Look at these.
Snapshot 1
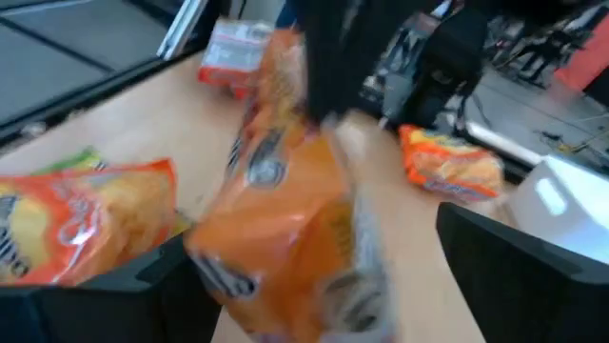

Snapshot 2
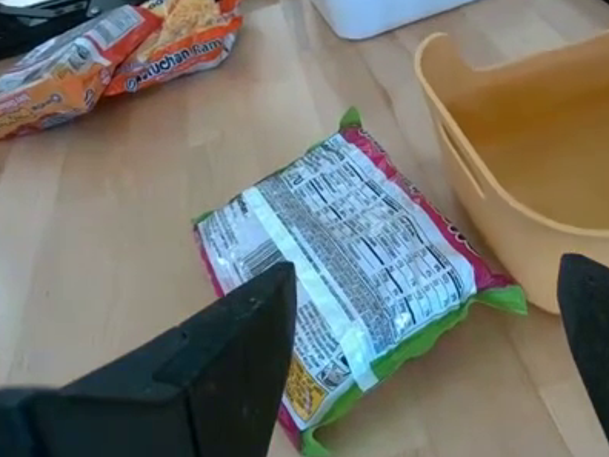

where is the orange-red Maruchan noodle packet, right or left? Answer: Left
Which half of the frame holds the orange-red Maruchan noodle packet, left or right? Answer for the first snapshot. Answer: Right
